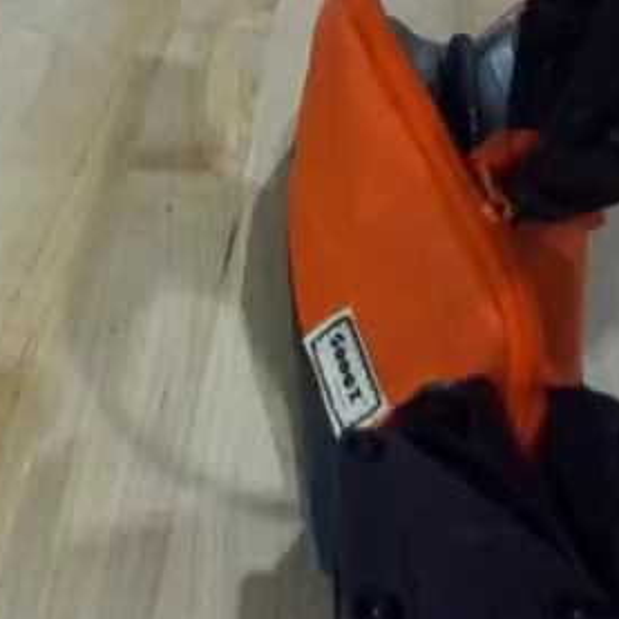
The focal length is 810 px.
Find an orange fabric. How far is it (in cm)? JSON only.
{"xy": [410, 253], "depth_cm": 22.8}
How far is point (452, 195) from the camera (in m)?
0.220
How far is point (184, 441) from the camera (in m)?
0.264
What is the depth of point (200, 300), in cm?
29.7
